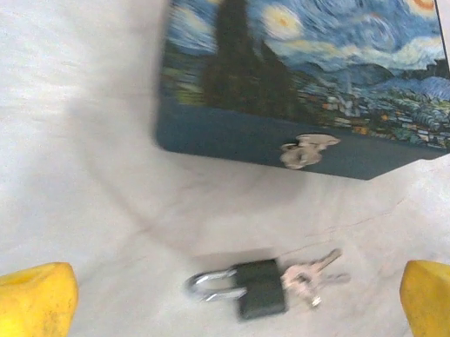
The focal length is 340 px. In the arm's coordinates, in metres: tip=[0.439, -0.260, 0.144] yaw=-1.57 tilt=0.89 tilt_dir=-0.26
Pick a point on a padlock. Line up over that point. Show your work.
Padlock: at (258, 290)
Spot straight below the gripper: (176, 288)
Gap right in the image ≈ 0.045 m
Gap up in the image ≈ -0.001 m
Image right, in the arm's axes = (cos(yaw), sin(yaw)) = (cos(-1.57), sin(-1.57)) = (0.001, -1.000)
Image up, in the arm's axes = (-sin(yaw), cos(yaw)) = (1.000, 0.001)
Move = gap right × image right + gap up × image up = 0.045 × (0.001, -1.000) + (-0.001) × (1.000, 0.001) = (-0.001, -0.045) m
Goal = tip + move = (0.439, -0.260) + (-0.001, -0.045) = (0.438, -0.305) m
Length of the move = √((-0.001)² + (-0.045)²) = 0.045 m
Lined up to begin with (within 0.02 m)? 0.045 ≥ 0.02, so no
